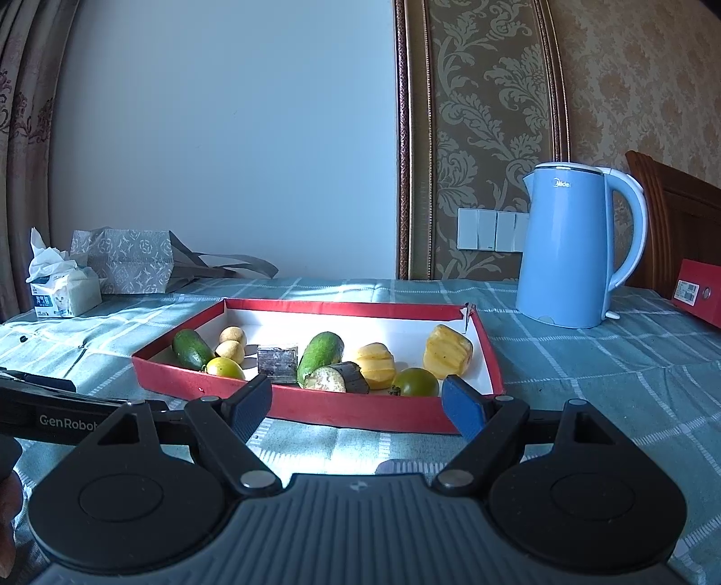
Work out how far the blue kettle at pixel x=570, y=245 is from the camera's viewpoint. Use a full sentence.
From the look of it, the blue kettle at pixel x=570, y=245 is 0.393m from the camera.
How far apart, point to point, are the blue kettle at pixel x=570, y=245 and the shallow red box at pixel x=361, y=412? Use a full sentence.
The blue kettle at pixel x=570, y=245 and the shallow red box at pixel x=361, y=412 are 0.369m apart.
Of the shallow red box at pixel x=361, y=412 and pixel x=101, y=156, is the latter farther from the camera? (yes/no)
yes
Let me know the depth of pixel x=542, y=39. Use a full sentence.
Pixel x=542, y=39 has a depth from the camera of 0.538m.
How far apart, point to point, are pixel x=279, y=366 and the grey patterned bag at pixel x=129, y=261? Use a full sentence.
The actual distance between pixel x=279, y=366 and the grey patterned bag at pixel x=129, y=261 is close to 0.480m.
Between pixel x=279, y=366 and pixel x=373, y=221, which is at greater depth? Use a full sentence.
Of pixel x=279, y=366 and pixel x=373, y=221, the camera is farther from pixel x=373, y=221.
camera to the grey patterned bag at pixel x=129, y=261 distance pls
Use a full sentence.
The grey patterned bag at pixel x=129, y=261 appears at a camera distance of 0.541m.
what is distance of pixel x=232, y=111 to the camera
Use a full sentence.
The camera depth at pixel x=232, y=111 is 0.722m.
